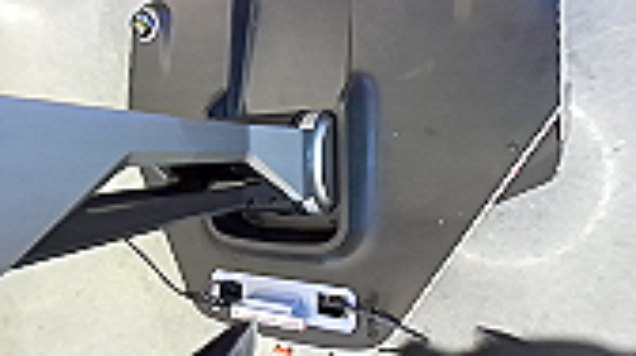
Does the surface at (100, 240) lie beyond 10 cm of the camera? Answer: yes
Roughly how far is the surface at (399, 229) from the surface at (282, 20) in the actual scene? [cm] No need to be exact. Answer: 37 cm
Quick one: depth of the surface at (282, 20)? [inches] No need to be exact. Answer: 21 in
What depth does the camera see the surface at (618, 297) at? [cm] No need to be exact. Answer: 58 cm
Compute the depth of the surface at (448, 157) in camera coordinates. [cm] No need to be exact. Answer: 38 cm
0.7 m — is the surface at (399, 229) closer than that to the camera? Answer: yes
